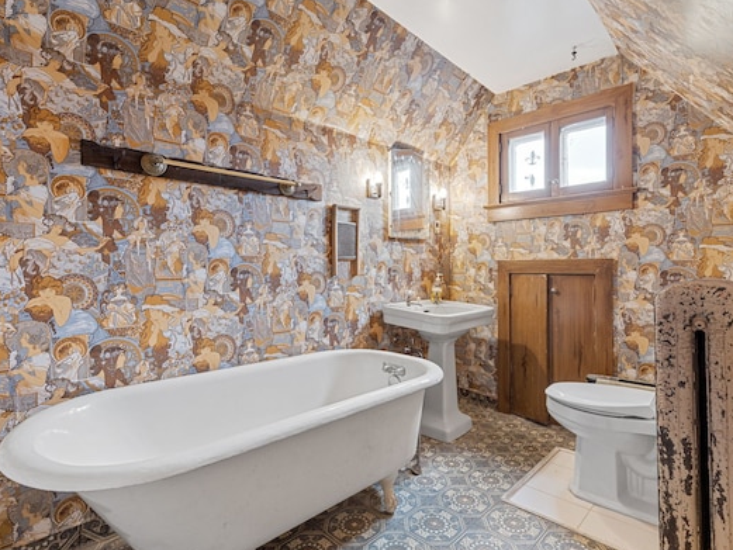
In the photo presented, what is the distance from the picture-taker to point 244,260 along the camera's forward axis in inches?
93.3

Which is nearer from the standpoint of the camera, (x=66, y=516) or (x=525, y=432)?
(x=66, y=516)

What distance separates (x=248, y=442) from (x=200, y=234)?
125 centimetres

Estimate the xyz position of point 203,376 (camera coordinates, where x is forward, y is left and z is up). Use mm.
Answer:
(2087, 829, -516)

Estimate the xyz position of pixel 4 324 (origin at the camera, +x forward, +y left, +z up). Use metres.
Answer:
(1.67, 1.45, -0.20)

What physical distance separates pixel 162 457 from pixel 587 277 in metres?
2.75

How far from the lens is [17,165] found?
168 cm

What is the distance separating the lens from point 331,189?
9.29 feet

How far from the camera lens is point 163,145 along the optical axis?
207 centimetres

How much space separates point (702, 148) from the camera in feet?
7.72

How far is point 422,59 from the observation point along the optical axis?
2.73m

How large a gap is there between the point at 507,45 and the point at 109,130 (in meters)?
2.32

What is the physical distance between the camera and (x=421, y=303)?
329cm

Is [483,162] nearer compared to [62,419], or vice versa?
[62,419]

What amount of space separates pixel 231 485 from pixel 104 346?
3.33ft

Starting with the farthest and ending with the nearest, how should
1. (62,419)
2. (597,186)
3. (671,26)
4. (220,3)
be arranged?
(597,186) > (220,3) > (62,419) > (671,26)

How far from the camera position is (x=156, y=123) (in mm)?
2045

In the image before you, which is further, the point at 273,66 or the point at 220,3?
the point at 273,66

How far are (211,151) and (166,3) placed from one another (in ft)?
2.22

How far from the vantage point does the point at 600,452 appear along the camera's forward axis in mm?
2012

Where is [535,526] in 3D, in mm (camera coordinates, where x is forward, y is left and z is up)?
(1853, -784, -1166)

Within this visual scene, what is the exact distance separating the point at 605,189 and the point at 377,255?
5.49 feet

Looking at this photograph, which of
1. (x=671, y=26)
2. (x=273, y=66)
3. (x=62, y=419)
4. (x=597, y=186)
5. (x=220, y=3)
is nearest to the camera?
(x=671, y=26)
